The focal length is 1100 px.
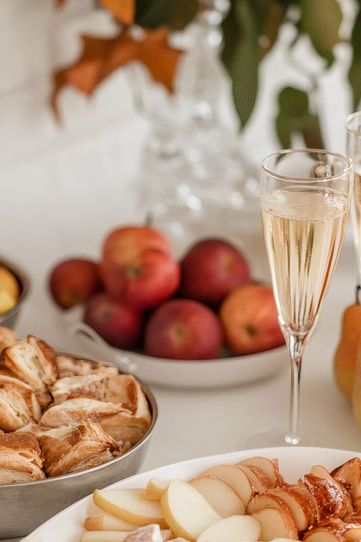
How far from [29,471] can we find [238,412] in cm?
30

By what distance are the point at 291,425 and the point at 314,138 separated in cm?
49

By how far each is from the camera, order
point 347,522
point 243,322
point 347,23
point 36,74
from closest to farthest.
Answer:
point 347,522 → point 243,322 → point 36,74 → point 347,23

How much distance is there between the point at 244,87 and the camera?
1.22 metres

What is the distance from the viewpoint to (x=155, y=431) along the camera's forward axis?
3.29 feet

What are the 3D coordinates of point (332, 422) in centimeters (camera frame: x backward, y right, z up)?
(-102, 14, -14)

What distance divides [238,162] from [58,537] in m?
0.79

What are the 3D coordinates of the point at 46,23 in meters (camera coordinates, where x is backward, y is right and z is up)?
(-1.37, -0.17, 0.31)

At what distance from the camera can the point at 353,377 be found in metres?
1.00

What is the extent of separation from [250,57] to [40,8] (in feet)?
0.95

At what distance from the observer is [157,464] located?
0.95 metres

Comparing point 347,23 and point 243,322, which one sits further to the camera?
point 347,23

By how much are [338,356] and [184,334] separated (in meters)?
0.15

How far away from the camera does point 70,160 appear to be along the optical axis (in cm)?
147

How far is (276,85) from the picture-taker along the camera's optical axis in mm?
1693

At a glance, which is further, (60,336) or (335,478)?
(60,336)

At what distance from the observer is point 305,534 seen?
76cm

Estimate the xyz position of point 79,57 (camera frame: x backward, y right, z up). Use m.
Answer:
(-1.34, -0.12, 0.26)

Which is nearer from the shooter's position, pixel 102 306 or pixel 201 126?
pixel 102 306

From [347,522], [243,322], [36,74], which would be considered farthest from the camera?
[36,74]

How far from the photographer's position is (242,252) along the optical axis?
1234 mm

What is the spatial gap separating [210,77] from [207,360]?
0.50 meters

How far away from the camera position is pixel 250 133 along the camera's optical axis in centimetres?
170
